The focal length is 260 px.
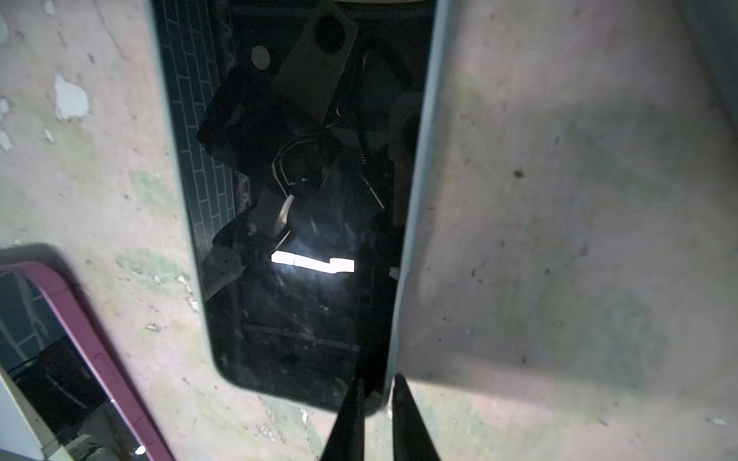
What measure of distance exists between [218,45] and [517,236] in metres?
0.104

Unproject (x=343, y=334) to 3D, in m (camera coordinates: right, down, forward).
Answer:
(-0.012, 0.033, 0.097)

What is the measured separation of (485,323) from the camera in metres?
0.089

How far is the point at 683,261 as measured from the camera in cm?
7.2

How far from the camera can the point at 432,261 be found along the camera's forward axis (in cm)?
8.5

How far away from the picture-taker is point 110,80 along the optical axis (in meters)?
0.086

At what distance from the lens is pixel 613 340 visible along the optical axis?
8.3 cm

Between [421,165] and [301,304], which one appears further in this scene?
[301,304]

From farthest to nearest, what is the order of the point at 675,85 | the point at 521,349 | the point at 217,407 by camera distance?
the point at 217,407
the point at 521,349
the point at 675,85

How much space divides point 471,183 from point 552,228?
0.086 ft

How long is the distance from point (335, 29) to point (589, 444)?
0.156 m

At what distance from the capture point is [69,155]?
0.323 ft

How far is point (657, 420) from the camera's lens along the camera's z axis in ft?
0.292

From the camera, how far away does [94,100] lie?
3.52 inches

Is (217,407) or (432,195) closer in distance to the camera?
(432,195)

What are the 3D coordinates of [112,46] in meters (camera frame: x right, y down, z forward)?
(-0.083, -0.058, 0.082)

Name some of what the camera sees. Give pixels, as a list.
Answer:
- magenta-rimmed phone [48,359]

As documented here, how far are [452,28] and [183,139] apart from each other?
0.082 metres
